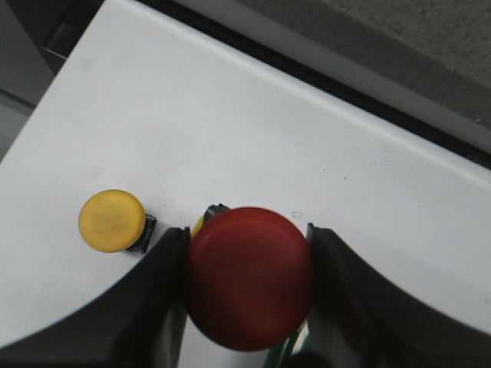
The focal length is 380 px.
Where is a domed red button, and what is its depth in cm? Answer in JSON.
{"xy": [249, 277], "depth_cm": 10.4}
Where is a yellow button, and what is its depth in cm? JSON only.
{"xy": [111, 220], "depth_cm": 22.3}
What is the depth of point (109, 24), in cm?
33.5
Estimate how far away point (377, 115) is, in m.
0.353
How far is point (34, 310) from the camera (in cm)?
27.1
